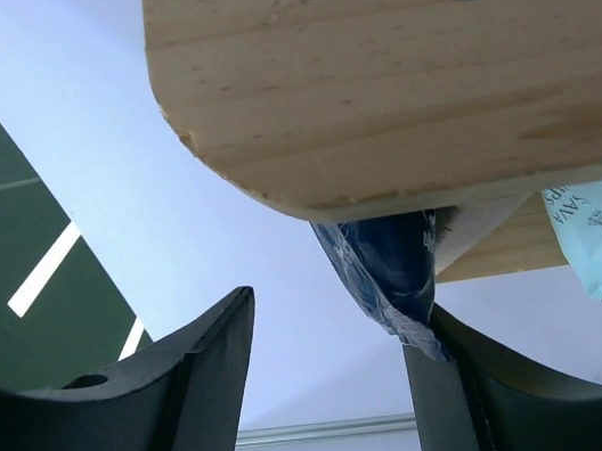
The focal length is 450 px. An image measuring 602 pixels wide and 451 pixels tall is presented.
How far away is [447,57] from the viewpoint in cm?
7.2

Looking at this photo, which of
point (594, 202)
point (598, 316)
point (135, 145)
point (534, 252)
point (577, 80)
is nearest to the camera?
point (577, 80)

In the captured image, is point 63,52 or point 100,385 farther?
point 63,52

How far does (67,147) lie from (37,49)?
0.450ft

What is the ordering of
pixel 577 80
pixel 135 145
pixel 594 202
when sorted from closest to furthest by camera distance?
1. pixel 577 80
2. pixel 594 202
3. pixel 135 145

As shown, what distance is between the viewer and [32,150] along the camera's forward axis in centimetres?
68.7

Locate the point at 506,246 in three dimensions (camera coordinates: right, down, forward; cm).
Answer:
(20.3, 2.1, 42.7)

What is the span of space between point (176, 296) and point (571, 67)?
0.829 metres

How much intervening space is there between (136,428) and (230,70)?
5.9 cm

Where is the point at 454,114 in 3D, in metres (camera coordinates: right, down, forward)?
(0.024, -0.018, 0.070)

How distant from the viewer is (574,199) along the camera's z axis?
13.58 inches

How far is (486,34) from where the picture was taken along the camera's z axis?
71mm

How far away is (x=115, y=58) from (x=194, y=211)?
0.239 m

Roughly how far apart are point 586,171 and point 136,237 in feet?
2.506

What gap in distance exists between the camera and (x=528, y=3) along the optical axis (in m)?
0.070

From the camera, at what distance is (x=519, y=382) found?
7.0 centimetres

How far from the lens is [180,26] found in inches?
3.28

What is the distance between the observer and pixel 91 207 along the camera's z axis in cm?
73.6

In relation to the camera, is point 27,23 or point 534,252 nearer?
point 534,252

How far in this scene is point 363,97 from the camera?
74 mm

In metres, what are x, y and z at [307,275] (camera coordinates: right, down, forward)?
(0.011, 0.086, 0.769)

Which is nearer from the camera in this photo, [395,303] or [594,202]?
[395,303]

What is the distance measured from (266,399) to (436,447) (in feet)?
3.197
